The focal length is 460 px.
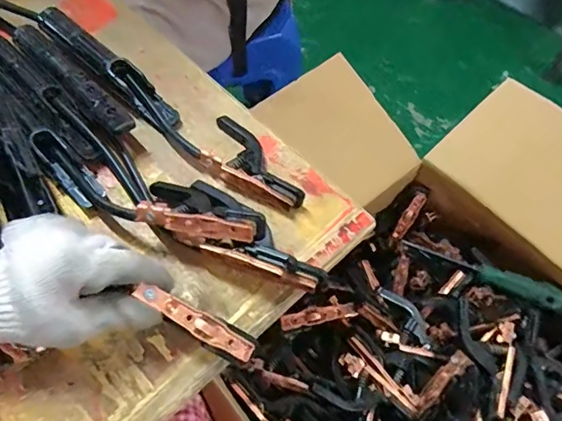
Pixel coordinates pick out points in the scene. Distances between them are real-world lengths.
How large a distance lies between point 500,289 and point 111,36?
1.732 ft

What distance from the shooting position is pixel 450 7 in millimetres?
1796

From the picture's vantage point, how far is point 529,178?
1.859 feet

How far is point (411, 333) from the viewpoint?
20.79 inches

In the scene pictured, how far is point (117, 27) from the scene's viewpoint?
516 millimetres

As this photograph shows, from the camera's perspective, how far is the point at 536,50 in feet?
5.967

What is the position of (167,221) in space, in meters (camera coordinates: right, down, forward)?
(-0.089, 0.009, 0.357)

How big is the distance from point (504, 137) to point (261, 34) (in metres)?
0.418

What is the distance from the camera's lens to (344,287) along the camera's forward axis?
0.566 m

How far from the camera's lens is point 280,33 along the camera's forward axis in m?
0.800

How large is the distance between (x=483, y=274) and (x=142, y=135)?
0.406 meters

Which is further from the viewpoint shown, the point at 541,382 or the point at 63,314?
the point at 541,382

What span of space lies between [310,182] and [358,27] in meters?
1.566

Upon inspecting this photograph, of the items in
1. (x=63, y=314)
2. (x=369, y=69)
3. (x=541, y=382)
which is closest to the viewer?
(x=63, y=314)

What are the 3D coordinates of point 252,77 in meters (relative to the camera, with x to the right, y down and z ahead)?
(-0.054, -0.244, 0.837)

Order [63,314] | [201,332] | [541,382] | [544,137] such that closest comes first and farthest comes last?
1. [63,314]
2. [201,332]
3. [541,382]
4. [544,137]

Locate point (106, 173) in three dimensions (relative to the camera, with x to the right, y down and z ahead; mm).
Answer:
(-165, -35, 427)

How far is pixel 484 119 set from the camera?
0.565m

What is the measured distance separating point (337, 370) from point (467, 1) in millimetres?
1733

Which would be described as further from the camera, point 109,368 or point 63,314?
point 109,368

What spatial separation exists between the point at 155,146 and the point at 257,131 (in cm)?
10.1

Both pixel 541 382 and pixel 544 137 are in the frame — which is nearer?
pixel 541 382

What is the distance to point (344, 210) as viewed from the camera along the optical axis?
1.353 feet
